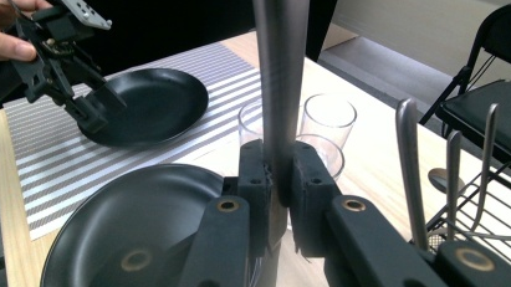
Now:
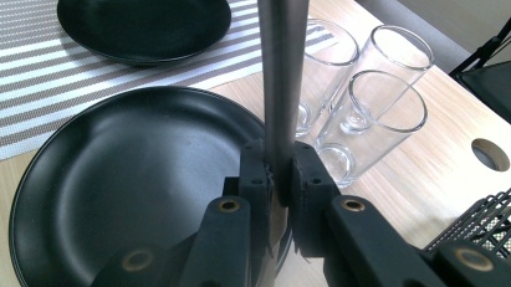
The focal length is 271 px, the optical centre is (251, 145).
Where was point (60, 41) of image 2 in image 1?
[79, 139]
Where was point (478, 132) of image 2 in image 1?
[435, 163]
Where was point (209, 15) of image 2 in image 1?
[192, 99]
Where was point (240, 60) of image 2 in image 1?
[219, 131]
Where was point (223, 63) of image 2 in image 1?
[204, 137]
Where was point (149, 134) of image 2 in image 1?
[145, 204]
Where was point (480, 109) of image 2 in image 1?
[435, 141]
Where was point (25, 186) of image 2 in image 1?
[52, 257]
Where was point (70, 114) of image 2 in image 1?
[86, 196]
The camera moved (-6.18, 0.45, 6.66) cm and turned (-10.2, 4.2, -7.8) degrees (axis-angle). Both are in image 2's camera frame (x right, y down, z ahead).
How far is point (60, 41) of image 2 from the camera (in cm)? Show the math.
Match in image 1: (79, 139)
Lens distortion: small
With the camera's turn undone = (79, 139) rotated by (10.2, -4.2, 7.8) degrees = (50, 62)
Shift in y = 62 − 41 = 21 px
Pixels from centre = 62 − 145 = -83 px
Depth = (focal length × move down − pixels from centre × move ahead) / shift = (271 × 0.45 − (-83) × 6.66) / 21 = (121.95 − (-552.78)) / 21 = 674.73 / 21 = 32.1 cm
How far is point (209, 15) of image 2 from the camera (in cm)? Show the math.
Match in image 1: (192, 99)
Lens distortion: small
With the camera's turn undone = (192, 99) rotated by (10.2, -4.2, 7.8) degrees = (178, 36)
Shift in x = 178 − 209 = -31 px
Pixels from centre = 178 − 251 = -73 px
Depth = (focal length × move right − pixels from centre × move ahead) / shift = (271 × (-6.18) − (-73) × 6.66) / (-31) = (-1674.78 − (-486.18)) / (-31) = -1188.6 / (-31) = 38.3 cm
